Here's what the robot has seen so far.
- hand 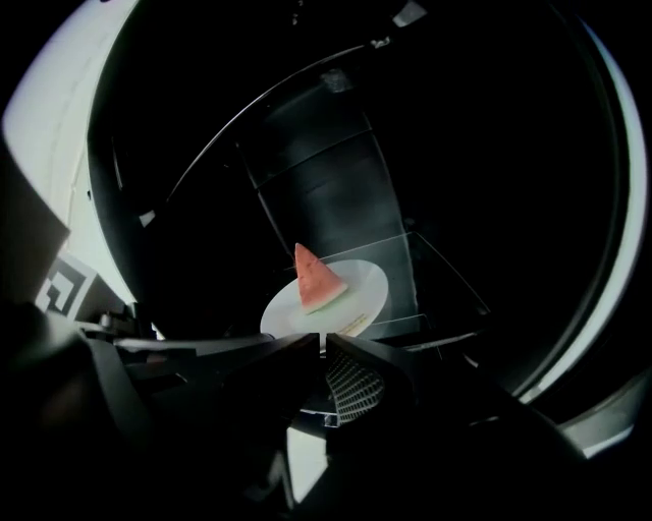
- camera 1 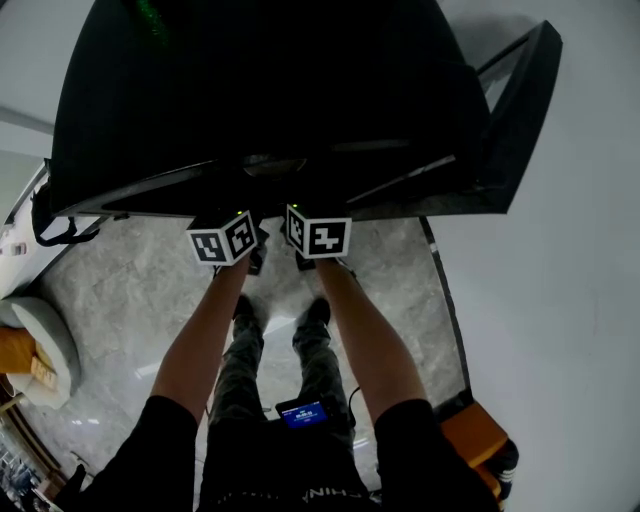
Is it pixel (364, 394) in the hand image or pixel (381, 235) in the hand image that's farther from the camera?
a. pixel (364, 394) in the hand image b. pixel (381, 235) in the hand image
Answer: b. pixel (381, 235) in the hand image
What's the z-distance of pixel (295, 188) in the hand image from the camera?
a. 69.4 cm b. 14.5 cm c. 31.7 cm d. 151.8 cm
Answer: c. 31.7 cm
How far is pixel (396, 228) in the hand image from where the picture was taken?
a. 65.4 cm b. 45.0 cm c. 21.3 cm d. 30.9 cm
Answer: d. 30.9 cm
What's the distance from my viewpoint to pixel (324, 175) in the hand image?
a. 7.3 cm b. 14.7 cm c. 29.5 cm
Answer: c. 29.5 cm
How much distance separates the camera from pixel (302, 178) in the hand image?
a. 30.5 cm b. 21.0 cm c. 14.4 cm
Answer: a. 30.5 cm
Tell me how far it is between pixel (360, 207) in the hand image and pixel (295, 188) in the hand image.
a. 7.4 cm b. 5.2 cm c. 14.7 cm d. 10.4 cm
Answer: c. 14.7 cm
